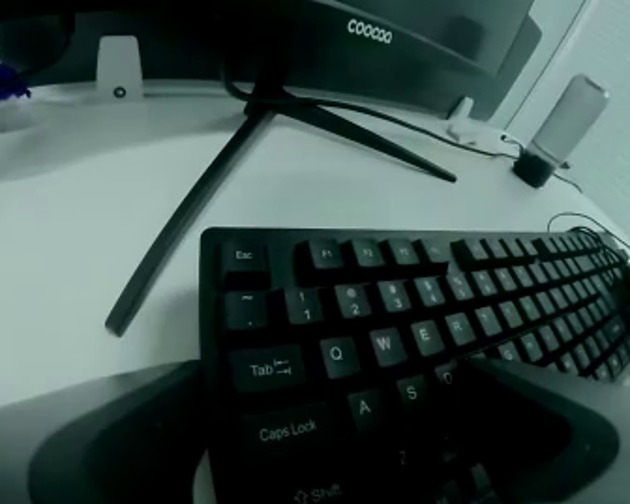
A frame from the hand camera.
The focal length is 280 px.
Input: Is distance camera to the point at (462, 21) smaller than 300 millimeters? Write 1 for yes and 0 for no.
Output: 1
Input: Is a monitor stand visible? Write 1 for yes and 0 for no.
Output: 1
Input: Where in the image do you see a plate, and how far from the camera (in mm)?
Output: Not found.
